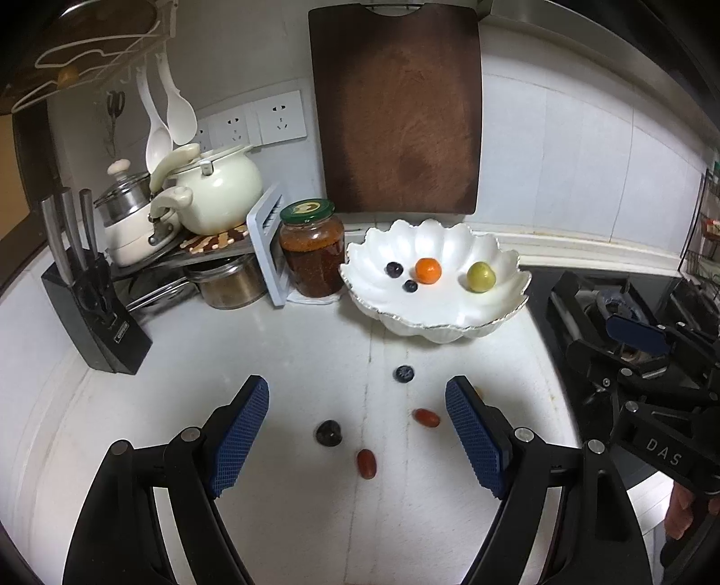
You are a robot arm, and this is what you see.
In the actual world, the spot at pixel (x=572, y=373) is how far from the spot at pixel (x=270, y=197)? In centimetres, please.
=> 51.0 cm
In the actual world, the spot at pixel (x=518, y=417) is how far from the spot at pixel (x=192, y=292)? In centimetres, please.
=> 61.8 cm
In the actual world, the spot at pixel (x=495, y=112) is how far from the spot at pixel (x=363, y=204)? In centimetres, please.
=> 29.9 cm
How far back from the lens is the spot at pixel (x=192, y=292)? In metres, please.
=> 0.518 m
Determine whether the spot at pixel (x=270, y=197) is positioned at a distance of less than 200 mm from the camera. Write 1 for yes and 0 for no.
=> 0
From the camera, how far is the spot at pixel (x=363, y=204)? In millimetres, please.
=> 467 mm
